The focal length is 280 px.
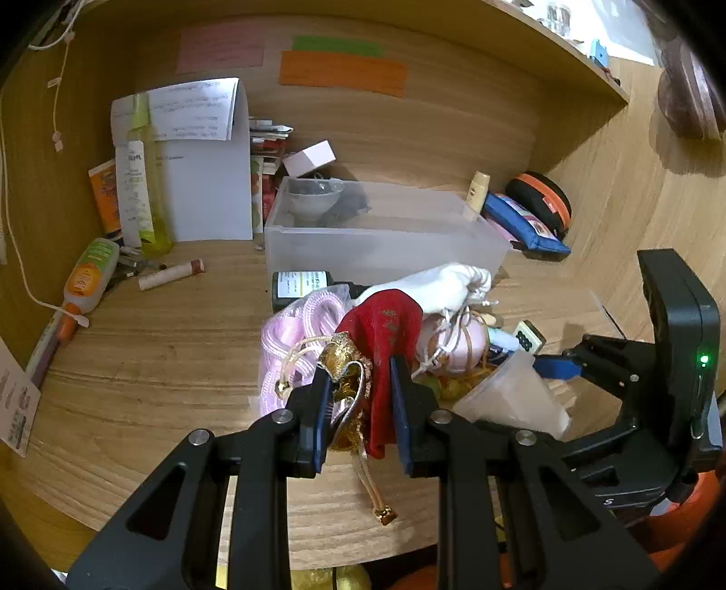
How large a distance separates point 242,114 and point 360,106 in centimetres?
22.3

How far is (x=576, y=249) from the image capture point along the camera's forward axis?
1.336 ft

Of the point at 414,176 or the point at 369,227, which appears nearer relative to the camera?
the point at 369,227

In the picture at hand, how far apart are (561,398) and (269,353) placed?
10.43 inches

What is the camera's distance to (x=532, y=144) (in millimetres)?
468

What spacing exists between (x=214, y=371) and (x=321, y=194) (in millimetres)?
273

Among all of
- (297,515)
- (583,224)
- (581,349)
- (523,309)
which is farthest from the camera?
(583,224)

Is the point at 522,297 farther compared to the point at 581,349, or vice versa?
the point at 522,297

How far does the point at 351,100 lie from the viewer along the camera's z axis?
14.85 inches

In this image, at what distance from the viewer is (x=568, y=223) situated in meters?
0.402

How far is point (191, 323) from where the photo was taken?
227 millimetres

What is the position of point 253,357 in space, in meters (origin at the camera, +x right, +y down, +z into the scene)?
(-0.089, 0.051, 0.212)

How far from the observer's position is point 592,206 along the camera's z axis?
356 mm

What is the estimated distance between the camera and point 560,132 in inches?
15.23

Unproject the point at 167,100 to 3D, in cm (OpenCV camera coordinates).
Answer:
(-21.8, -21.6, 19.6)

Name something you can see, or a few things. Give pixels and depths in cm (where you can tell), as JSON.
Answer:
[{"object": "clear storage bin", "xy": [385, 241]}, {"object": "desk", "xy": [149, 363], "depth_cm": 18.2}, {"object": "small bowl", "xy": [312, 200], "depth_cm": 37.1}, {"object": "red pouch", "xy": [385, 336], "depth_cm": 12.0}]

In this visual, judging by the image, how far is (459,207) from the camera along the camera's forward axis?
38.1cm

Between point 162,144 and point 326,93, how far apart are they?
0.863ft
